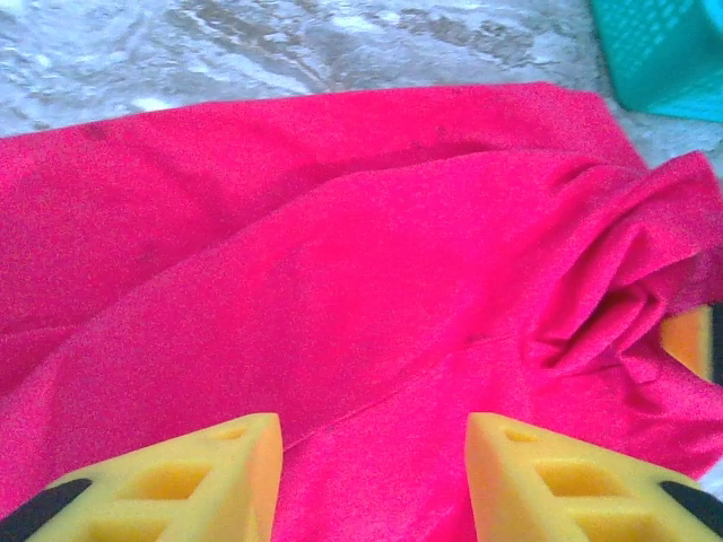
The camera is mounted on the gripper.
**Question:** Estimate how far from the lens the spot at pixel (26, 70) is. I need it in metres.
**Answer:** approximately 0.255 metres

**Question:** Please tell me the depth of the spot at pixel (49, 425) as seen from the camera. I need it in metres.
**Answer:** approximately 0.184 metres

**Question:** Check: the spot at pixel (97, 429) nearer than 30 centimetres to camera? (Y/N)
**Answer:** Y

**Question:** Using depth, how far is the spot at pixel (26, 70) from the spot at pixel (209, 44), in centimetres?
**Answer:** approximately 10.6 centimetres

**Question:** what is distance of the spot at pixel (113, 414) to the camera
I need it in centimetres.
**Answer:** approximately 18.4 centimetres

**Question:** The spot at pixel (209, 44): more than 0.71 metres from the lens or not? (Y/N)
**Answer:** N

